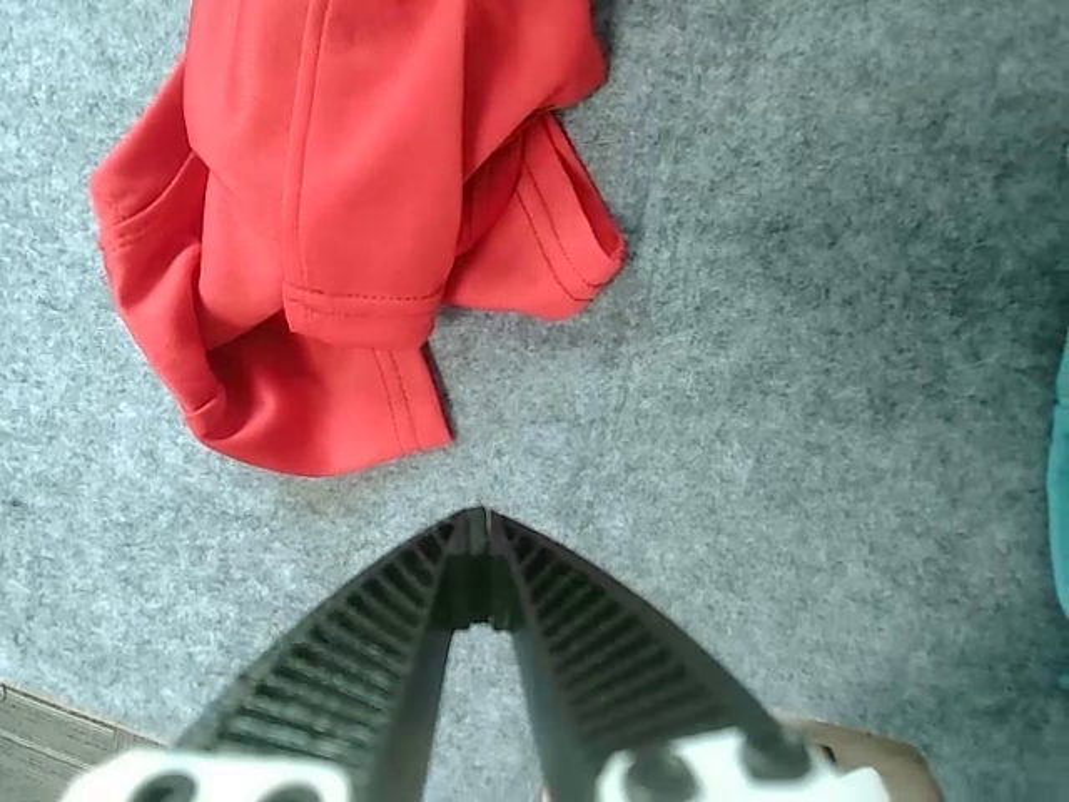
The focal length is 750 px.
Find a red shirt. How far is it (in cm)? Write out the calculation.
Location: (336, 201)
Opposite edges: (97, 238), (623, 238)
Size in the image = 623 - 97 = 526 px
Actual size ≈ 15.7 cm
Distance from the camera = focal length × actual size / size in the image = 750 × 15.7 / 526 = 22.4 cm
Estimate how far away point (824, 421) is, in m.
0.240
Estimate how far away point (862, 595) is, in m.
0.241
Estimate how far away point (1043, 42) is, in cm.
21.8
